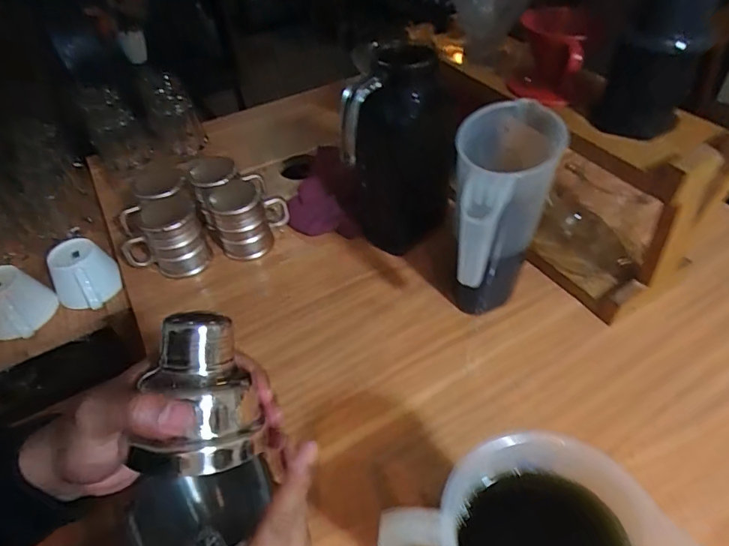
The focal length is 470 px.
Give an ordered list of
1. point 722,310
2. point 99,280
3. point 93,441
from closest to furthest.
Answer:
point 93,441 → point 722,310 → point 99,280

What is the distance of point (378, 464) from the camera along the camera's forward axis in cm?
45.2

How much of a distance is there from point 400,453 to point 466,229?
226mm

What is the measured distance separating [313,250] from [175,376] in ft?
1.416

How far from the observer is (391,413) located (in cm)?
48.8

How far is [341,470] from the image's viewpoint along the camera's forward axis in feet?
1.474

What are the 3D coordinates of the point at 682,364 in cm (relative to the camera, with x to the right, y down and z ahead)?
(34.9, 10.0, 51.2)

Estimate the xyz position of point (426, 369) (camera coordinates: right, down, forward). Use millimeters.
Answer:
(70, 108, 524)

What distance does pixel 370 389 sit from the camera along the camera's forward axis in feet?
1.671

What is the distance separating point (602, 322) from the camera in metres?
0.558

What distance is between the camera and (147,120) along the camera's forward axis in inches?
32.32

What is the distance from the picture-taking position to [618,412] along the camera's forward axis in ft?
1.554

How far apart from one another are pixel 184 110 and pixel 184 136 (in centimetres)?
8.8

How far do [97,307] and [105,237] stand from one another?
12.2 centimetres

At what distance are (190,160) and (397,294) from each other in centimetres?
43.1

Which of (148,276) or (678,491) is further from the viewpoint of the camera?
(148,276)

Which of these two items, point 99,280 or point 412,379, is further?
point 99,280

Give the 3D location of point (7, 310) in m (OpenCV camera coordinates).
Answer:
(-0.451, 0.047, 0.590)

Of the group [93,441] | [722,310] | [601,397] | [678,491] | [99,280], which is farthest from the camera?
[99,280]

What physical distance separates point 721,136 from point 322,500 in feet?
1.694

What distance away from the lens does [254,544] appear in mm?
249

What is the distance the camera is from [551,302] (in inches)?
22.88
